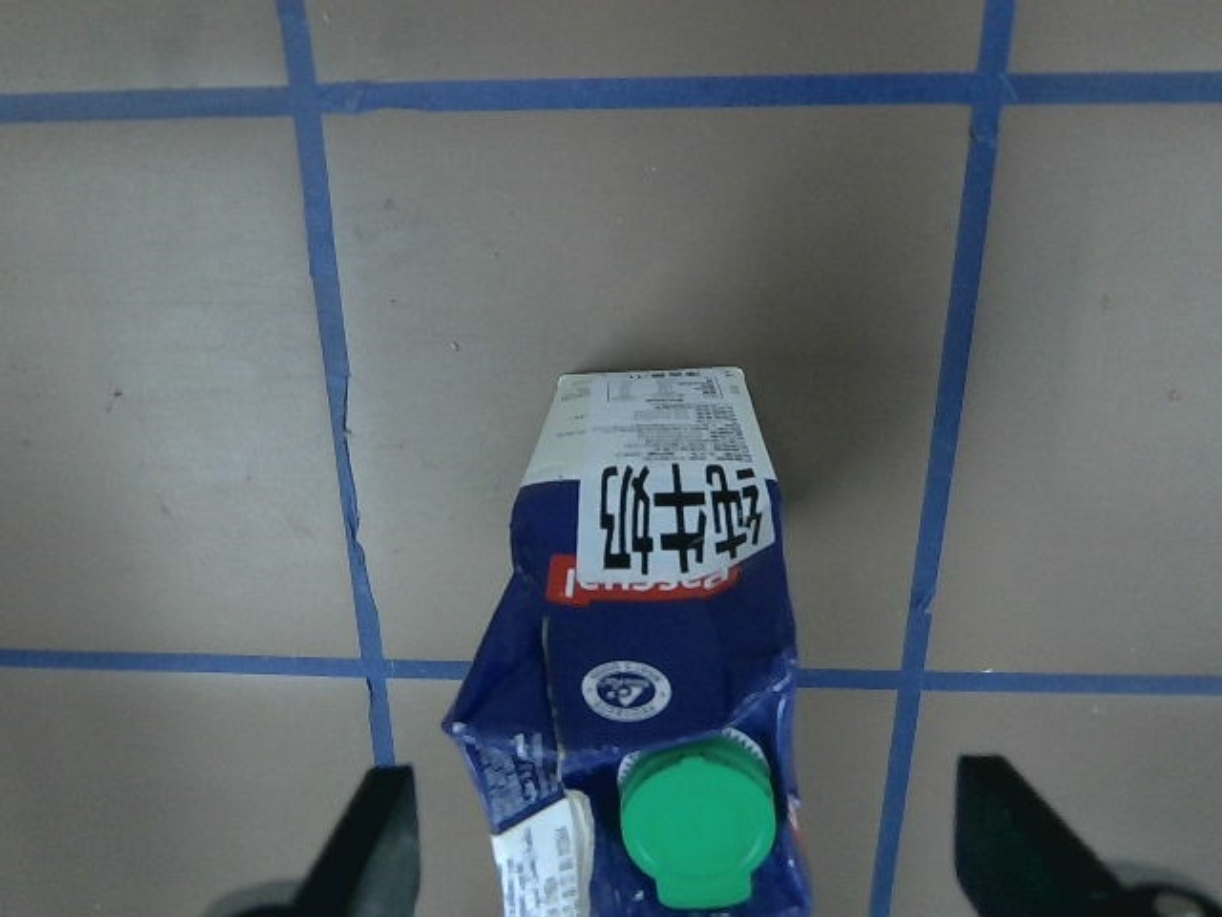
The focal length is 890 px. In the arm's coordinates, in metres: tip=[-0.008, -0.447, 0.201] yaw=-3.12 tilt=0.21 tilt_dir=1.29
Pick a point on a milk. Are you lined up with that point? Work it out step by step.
Milk: pixel (659, 633)
Where the gripper would land: (679, 747)
Offset right in the image ≈ -0.004 m
Offset up in the image ≈ 0.008 m
Image right, in the arm's axes = (cos(yaw), sin(yaw)) = (cos(-3.12), sin(-3.12)) = (-1.000, -0.022)
Image up, in the arm's axes = (-sin(yaw), cos(yaw)) = (0.022, -1.000)
Move = offset right × image right + offset up × image up = -0.004 × (-1.000, -0.022) + 0.008 × (0.022, -1.000) = (0.004, -0.008) m
Goal = tip + move = (-0.008, -0.447) + (0.004, -0.008) = (-0.004, -0.455) m
Distance to move = √(0.004² + (-0.008)²) = 0.009 m
Lined up (within 0.02 m)? 0.009 < 0.02, so yes
